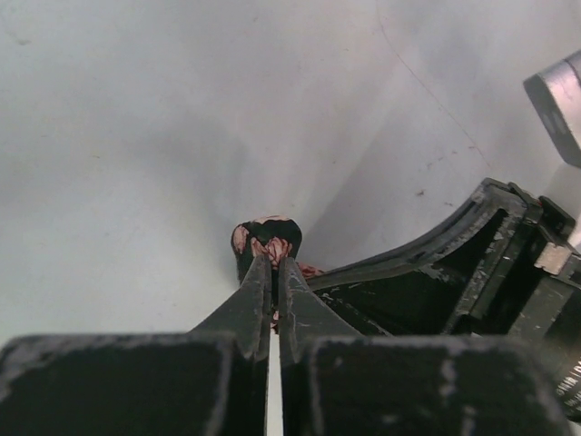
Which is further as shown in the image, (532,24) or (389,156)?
(532,24)

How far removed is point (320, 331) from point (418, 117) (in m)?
0.221

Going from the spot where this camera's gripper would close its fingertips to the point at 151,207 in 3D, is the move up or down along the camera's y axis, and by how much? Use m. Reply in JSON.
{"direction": "up", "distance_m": 0.023}

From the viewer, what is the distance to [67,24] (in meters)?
0.163

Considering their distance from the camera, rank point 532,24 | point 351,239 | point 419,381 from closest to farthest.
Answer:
point 419,381, point 351,239, point 532,24

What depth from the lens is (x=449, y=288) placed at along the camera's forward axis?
160 mm

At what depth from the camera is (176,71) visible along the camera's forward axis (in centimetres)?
18.6

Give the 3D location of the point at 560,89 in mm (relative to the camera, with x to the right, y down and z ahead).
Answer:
(94, -45, 136)

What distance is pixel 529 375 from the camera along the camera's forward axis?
33 mm

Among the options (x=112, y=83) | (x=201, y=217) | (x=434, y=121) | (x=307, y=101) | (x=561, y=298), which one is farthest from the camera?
(x=434, y=121)

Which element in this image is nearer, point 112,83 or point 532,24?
point 112,83

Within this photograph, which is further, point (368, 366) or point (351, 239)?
point (351, 239)

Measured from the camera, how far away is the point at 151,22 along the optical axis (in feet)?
0.586

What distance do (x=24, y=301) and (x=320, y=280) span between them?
13.2cm

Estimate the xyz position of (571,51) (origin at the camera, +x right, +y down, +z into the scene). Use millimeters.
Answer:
(248, -147, 346)

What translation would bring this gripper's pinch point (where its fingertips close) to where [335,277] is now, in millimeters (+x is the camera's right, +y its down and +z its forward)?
(27, 11, 40)

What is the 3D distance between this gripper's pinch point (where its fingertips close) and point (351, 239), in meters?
0.104

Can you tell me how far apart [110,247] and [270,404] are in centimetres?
13.3

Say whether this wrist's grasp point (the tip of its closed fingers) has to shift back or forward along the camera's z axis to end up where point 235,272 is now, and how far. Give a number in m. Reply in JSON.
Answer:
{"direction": "forward", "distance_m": 0.058}

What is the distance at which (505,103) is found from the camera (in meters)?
0.306

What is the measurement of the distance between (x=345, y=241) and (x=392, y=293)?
2.72 inches

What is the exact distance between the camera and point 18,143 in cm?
15.7

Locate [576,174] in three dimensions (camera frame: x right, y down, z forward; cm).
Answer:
(10.6, -1.6, 14.6)

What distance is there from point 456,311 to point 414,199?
127mm

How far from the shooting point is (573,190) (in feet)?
0.476

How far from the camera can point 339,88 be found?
23.1 cm

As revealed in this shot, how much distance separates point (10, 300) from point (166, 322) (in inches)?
2.63
